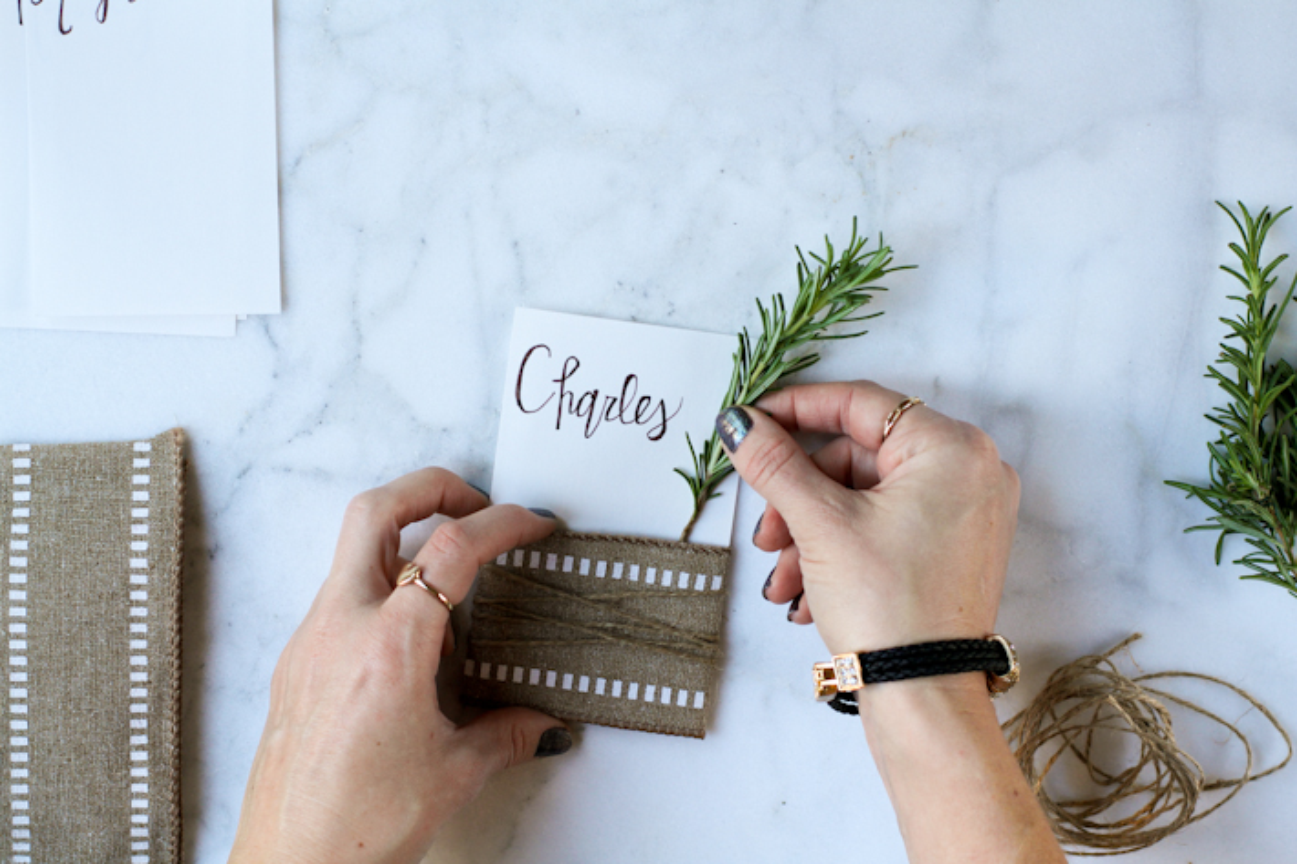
the black braided bracelet at (916, 665) size along longest axis (inches): 2.3
the white paper card at (611, 424) distance from lens (inches): 13.7
the white paper card at (611, 424) real width (inches): 3.1
gripper opening for the black braided bracelet at (916, 665) (inches): 0.4
the black braided bracelet at (916, 665) z-depth (inches): 10.9
